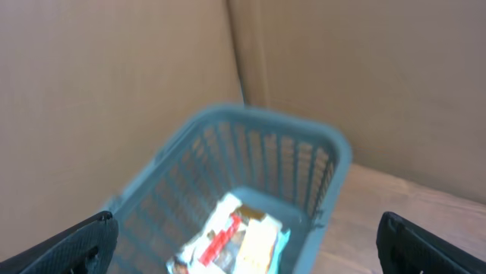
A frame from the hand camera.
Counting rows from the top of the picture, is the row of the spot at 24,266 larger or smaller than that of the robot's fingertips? Larger.
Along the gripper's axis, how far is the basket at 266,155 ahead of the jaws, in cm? About 38.6cm.
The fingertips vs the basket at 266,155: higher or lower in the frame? Lower.
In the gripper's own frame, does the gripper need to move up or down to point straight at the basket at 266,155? Down.
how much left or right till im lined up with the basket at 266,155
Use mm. Right: 47mm.
